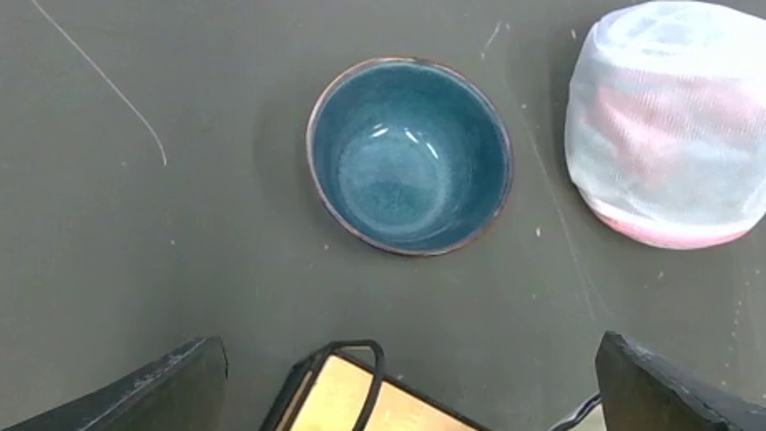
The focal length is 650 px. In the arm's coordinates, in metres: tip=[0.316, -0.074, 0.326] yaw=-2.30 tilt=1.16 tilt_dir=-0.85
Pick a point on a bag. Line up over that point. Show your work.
Bag: pixel (685, 89)
Spot straight below the gripper: (321, 398)
Gap right in the picture ≈ 0.247 m
Gap up in the picture ≈ 0.215 m
Picture right, in the arm's axes = (cos(yaw), sin(yaw)) = (cos(-2.30), sin(-2.30)) = (-0.666, -0.746)
Picture up, in the arm's axes = (-sin(yaw), cos(yaw)) = (0.746, -0.666)
Move = gap right × picture right + gap up × picture up = 0.247 × (-0.666, -0.746) + 0.215 × (0.746, -0.666) = (-0.004, -0.327) m
Target = tip + move = (0.316, -0.074) + (-0.004, -0.327) = (0.312, -0.401) m
Distance to move = √((-0.004)² + (-0.327)²) = 0.327 m
Lined up before the move (within 0.02 m)? 0.327 ≥ 0.02, so no
